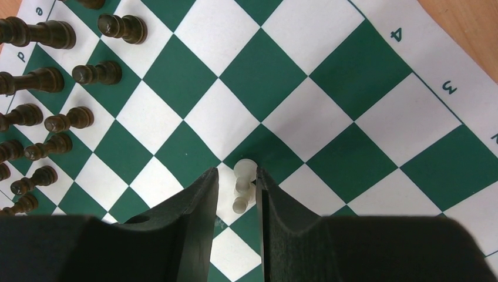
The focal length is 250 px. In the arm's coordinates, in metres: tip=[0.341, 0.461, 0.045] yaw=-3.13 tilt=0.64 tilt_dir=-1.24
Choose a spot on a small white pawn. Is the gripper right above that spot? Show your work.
Small white pawn: pixel (244, 168)
Where the gripper would land: (241, 166)
Gap right in the picture ≈ 0.002 m
Gap up in the picture ≈ -0.002 m
Picture right, in the arm's axes = (cos(yaw), sin(yaw)) = (cos(-3.13), sin(-3.13)) = (-1.000, -0.012)
Picture up, in the arm's axes = (-sin(yaw), cos(yaw)) = (0.012, -1.000)
Move = gap right × picture right + gap up × picture up = 0.002 × (-1.000, -0.012) + (-0.002) × (0.012, -1.000) = (-0.002, 0.002) m
Target = tip + move = (0.341, 0.461) + (-0.002, 0.002) = (0.339, 0.463) m
Length of the move = √((-0.002)² + 0.002²) = 0.003 m
Lined up (within 0.02 m)? 0.003 < 0.02, so yes
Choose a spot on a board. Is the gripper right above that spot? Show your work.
Board: pixel (327, 88)
Where the gripper would land: (241, 166)
Gap right in the picture ≈ 0.049 m
Gap up in the picture ≈ 0.048 m
Picture right, in the arm's axes = (cos(yaw), sin(yaw)) = (cos(-3.13), sin(-3.13)) = (-1.000, -0.012)
Picture up, in the arm's axes = (-sin(yaw), cos(yaw)) = (0.012, -1.000)
Move = gap right × picture right + gap up × picture up = 0.049 × (-1.000, -0.012) + 0.048 × (0.012, -1.000) = (-0.048, -0.049) m
Target = tip + move = (0.341, 0.461) + (-0.048, -0.049) = (0.293, 0.412) m
Length of the move = √((-0.048)² + (-0.049)²) = 0.069 m
Lined up (within 0.02 m)? 0.069 ≥ 0.02, so no
